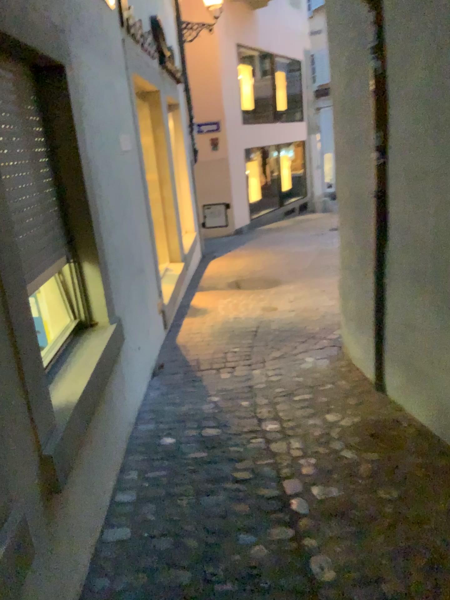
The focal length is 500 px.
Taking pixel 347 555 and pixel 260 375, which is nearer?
pixel 347 555

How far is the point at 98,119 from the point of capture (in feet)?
8.65

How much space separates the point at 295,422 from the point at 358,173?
143cm

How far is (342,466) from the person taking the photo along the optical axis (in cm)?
223

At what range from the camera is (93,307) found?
2.36 meters

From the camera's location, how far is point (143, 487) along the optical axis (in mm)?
2195

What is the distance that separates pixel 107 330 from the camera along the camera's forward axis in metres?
2.32

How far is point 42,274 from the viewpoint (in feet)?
5.85

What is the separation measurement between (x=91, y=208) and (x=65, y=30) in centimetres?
75

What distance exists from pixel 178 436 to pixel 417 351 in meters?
1.28

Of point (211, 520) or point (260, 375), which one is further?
point (260, 375)

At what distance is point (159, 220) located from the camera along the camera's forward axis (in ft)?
16.0

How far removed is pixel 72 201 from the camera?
7.36 ft

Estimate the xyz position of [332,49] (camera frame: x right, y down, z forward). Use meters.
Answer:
(0.61, -1.38, 2.82)

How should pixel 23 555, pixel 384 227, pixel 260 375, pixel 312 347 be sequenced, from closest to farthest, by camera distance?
1. pixel 23 555
2. pixel 384 227
3. pixel 260 375
4. pixel 312 347

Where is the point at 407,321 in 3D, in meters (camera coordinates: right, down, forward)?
(0.91, 0.14, 2.47)

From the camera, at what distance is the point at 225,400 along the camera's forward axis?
9.94ft

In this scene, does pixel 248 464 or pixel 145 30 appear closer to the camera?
pixel 248 464

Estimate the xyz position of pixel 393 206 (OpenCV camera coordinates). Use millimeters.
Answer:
(831, -427, 2445)

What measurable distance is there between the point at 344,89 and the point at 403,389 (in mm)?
1658

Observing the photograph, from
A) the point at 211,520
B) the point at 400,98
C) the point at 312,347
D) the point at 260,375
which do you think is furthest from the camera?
the point at 312,347

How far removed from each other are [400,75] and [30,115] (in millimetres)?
1556

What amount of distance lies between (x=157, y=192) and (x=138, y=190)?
113cm
